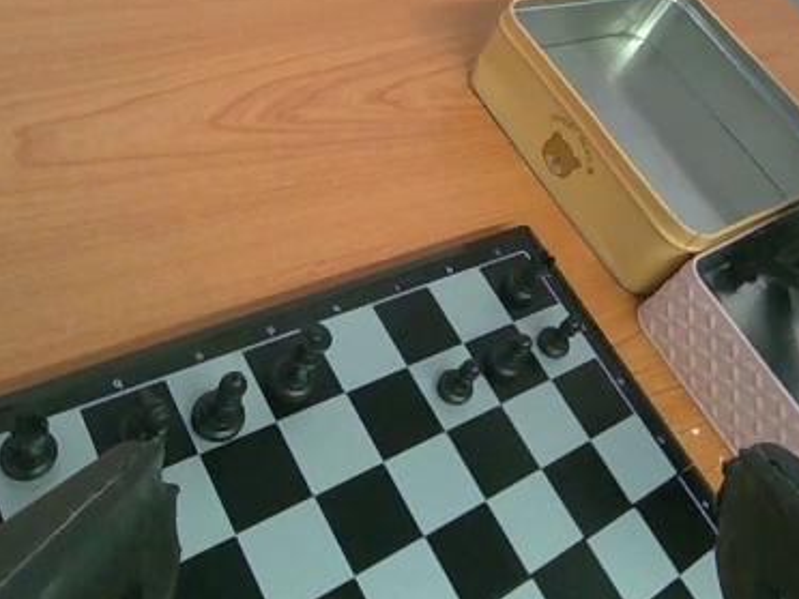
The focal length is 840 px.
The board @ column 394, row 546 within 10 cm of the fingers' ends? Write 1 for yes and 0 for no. 0
